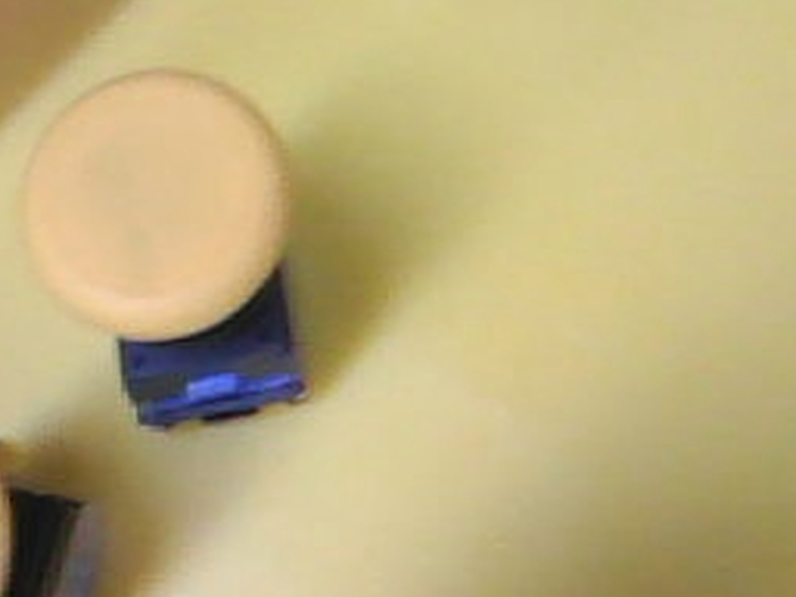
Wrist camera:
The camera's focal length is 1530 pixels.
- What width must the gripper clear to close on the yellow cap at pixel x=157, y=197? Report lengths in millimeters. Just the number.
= 36
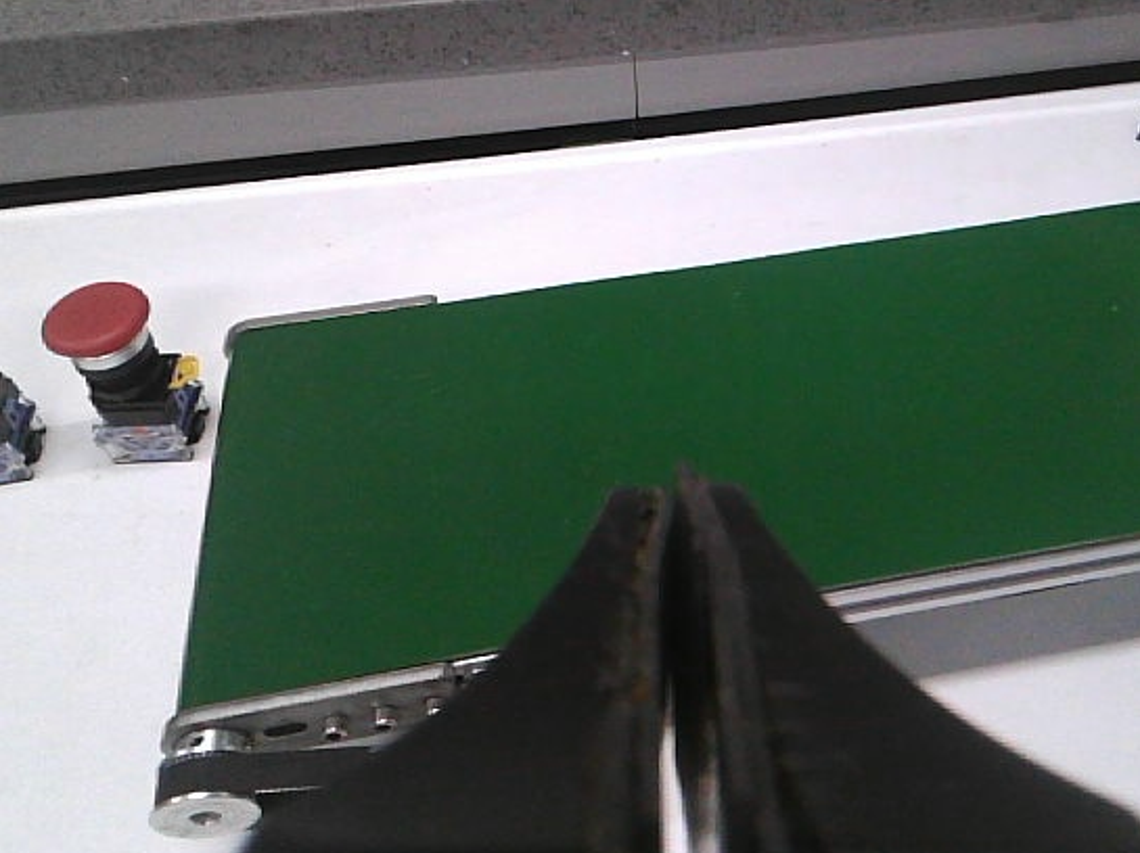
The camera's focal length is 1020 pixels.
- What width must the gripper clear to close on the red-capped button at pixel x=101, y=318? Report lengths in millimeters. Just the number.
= 37
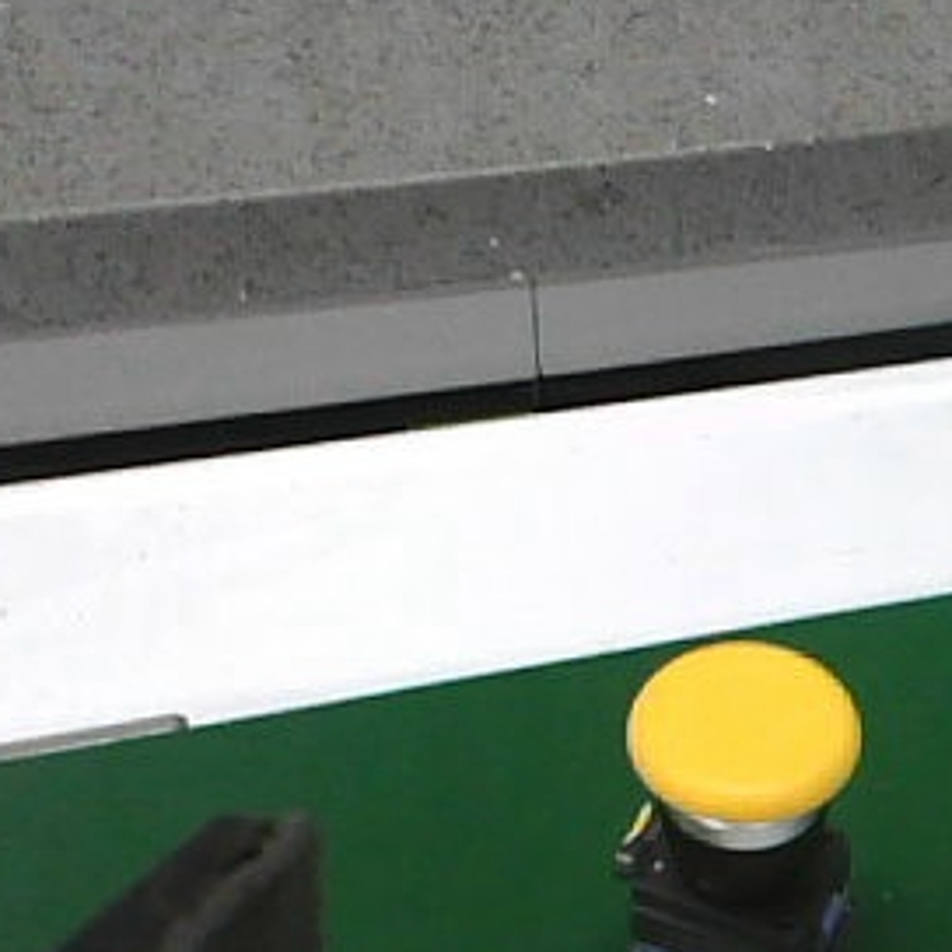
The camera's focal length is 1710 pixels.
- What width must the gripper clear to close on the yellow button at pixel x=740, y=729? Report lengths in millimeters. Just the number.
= 37
